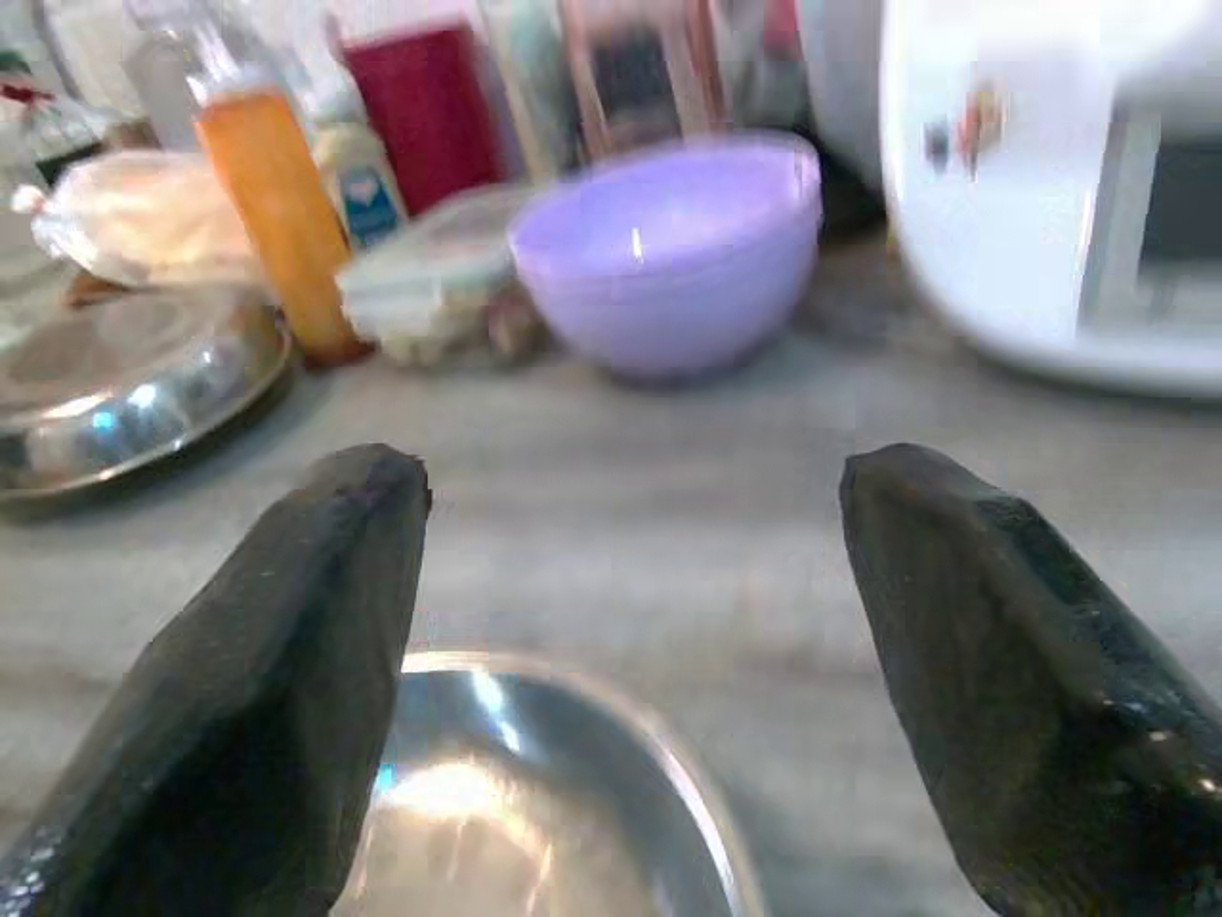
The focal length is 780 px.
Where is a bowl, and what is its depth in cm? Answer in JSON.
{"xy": [669, 211], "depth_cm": 36.7}
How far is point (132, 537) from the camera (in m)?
0.333
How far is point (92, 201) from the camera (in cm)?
45.3
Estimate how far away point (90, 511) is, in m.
0.362
